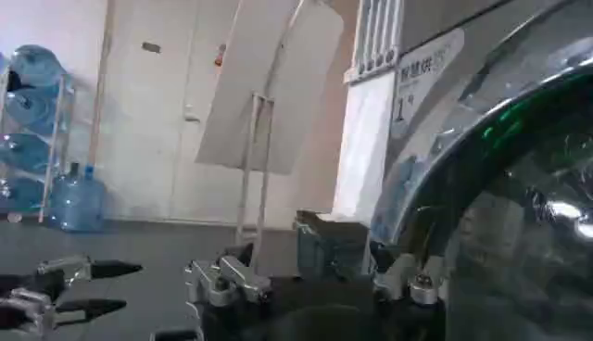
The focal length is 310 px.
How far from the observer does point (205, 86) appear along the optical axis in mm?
1684

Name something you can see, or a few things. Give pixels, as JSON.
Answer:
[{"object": "chrome ring", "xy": [463, 140]}]

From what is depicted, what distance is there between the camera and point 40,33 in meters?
1.34

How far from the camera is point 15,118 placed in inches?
47.78

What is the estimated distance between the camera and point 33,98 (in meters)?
1.24
